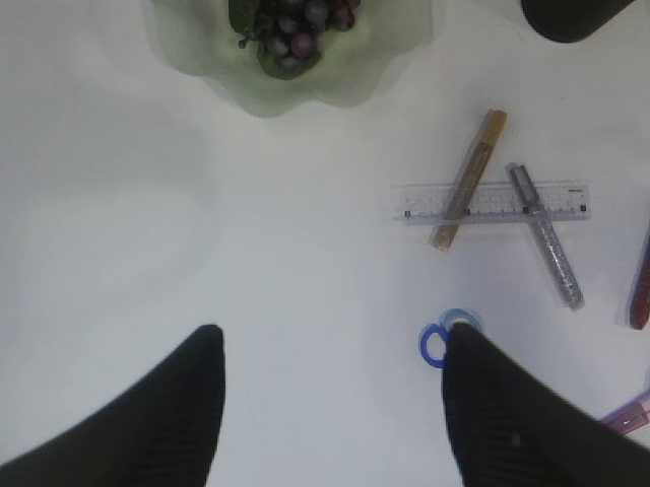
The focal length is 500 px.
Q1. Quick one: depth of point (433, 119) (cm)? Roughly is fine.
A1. 44cm

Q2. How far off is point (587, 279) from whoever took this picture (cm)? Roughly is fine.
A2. 43cm

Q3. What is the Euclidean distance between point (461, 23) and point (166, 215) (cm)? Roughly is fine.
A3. 31cm

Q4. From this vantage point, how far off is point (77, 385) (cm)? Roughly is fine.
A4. 40cm

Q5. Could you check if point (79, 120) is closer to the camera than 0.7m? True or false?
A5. true

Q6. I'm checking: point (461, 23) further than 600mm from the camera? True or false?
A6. false

